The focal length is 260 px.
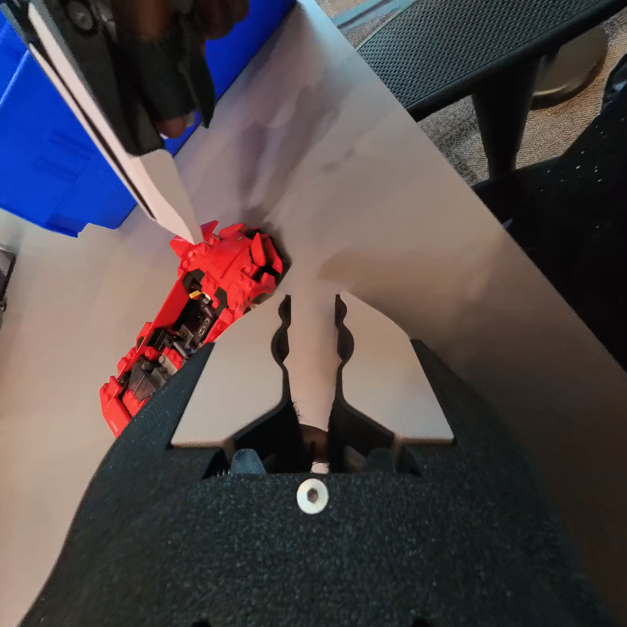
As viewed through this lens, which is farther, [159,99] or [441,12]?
[441,12]

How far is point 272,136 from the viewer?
0.20m

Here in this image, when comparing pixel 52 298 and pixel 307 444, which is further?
pixel 52 298

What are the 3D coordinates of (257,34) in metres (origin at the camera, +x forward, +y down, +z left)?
(0.213, -0.226, 0.046)

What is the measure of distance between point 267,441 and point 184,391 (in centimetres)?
2.8

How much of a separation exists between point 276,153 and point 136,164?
120 mm

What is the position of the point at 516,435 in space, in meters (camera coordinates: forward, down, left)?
(0.118, 0.055, -0.091)

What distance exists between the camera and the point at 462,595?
3.9 cm

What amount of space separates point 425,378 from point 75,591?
84 mm

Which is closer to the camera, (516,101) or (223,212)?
(223,212)

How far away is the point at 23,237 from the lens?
1.214 ft

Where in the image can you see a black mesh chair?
[475,51]

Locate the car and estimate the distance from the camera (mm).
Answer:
(231, 268), 170 mm

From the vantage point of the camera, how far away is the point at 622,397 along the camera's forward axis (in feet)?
0.35

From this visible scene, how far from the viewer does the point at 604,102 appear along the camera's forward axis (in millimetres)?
305

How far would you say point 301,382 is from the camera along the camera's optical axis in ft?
0.54

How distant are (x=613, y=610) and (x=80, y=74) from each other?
0.26m

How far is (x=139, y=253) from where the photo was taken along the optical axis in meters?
0.25

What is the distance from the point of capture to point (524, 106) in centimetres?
25.7
